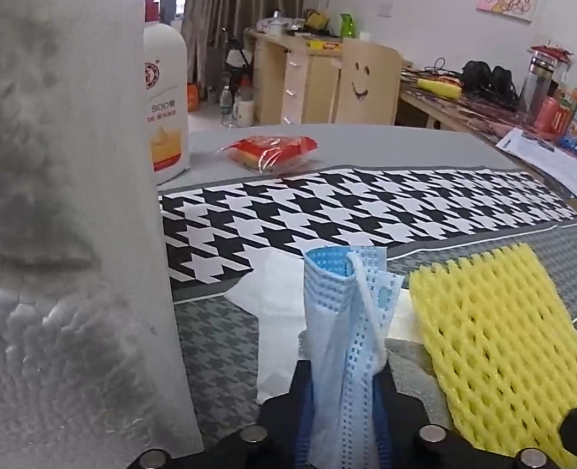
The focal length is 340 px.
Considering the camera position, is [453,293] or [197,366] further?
[197,366]

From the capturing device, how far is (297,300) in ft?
0.628

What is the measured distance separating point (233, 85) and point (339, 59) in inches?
56.83

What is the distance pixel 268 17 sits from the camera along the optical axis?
2.888 meters

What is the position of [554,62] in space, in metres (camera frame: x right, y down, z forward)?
(0.741, -0.560, 0.664)

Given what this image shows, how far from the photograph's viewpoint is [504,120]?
0.703m

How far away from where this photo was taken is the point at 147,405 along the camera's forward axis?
0.225 feet

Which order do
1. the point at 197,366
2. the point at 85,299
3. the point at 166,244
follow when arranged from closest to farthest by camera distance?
the point at 85,299 < the point at 197,366 < the point at 166,244

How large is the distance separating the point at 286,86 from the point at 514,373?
189.0cm

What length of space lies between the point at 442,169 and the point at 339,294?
0.328 m

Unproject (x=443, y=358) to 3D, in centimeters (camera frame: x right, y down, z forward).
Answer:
(6.2, 4.9, 11.8)

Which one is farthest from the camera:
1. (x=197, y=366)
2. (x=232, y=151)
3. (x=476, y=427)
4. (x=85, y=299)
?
(x=232, y=151)

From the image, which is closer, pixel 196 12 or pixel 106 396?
pixel 106 396

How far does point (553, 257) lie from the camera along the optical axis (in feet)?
0.814

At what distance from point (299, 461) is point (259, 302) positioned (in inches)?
4.89

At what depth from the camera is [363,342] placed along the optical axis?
97mm

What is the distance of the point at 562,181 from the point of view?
0.431m

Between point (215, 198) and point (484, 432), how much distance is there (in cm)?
25.0

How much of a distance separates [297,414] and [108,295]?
0.059m

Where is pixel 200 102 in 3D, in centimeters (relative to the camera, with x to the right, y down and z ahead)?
(-87.7, -128.9, 300.6)

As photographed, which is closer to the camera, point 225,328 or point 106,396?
point 106,396

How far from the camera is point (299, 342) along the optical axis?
0.166 meters

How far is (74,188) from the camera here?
0.146ft
